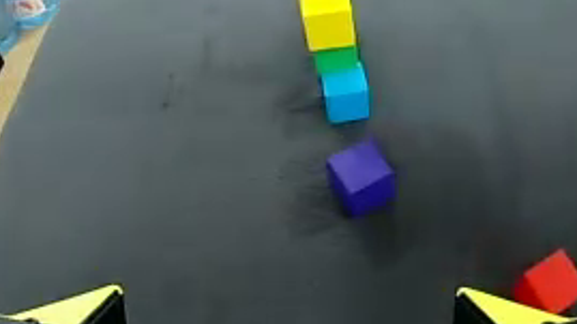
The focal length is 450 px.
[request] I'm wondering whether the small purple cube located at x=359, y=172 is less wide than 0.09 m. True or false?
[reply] true
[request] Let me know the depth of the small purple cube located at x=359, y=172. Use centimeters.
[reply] 26.8 cm
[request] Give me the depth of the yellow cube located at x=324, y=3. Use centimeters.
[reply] 27.7 cm
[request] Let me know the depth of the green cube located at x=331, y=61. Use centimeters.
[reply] 31.0 cm
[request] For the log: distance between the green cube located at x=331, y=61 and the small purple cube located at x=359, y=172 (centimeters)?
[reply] 8.6 cm
